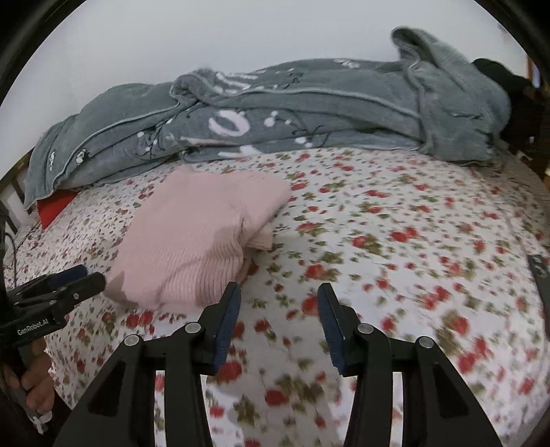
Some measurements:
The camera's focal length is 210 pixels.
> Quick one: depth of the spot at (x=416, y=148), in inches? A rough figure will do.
16 inches
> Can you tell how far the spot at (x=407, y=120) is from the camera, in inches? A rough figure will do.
14 inches
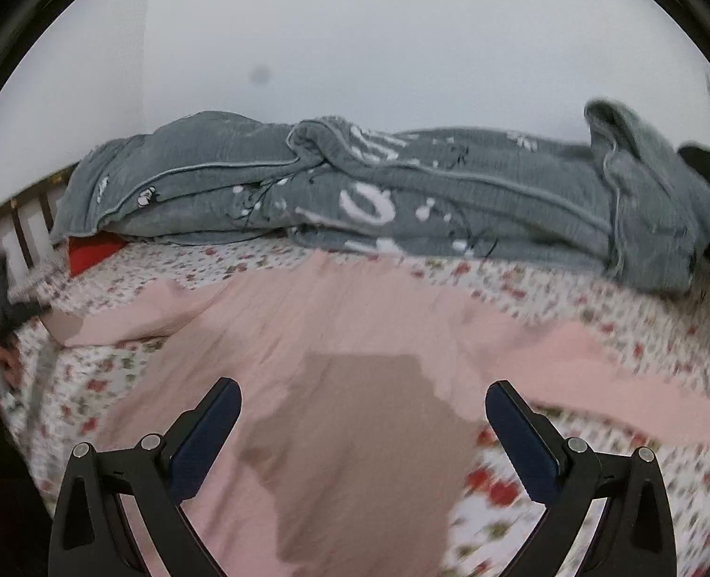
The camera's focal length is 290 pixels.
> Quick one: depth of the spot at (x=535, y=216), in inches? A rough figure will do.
15 inches
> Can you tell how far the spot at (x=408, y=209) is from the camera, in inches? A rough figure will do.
18 inches
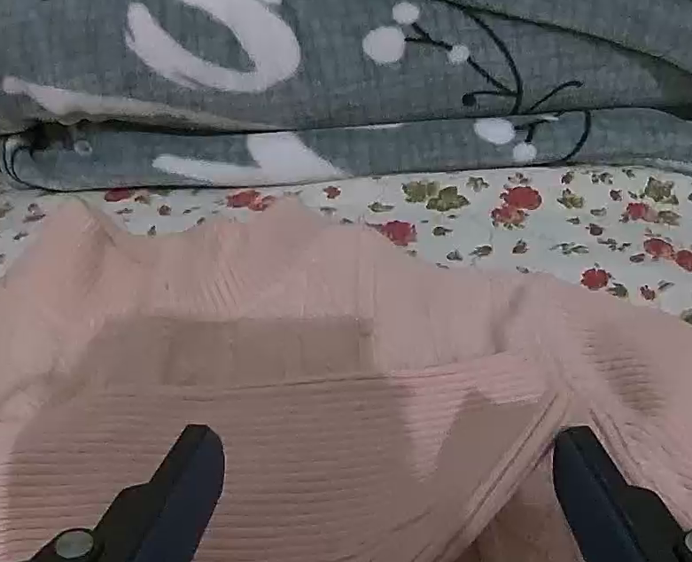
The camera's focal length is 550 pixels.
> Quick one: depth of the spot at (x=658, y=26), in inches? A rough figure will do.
10 inches
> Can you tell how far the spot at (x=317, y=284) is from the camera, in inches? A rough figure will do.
8 inches
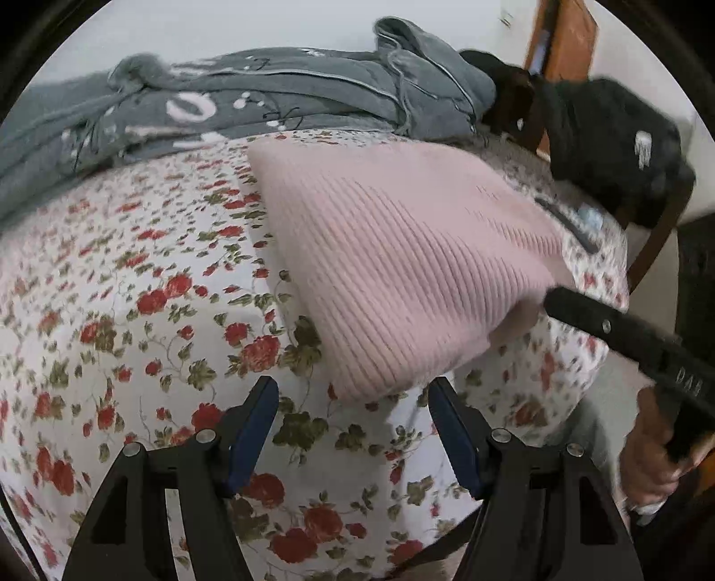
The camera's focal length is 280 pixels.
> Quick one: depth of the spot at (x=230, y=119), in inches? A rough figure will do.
15 inches
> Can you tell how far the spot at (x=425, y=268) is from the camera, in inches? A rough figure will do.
5 inches
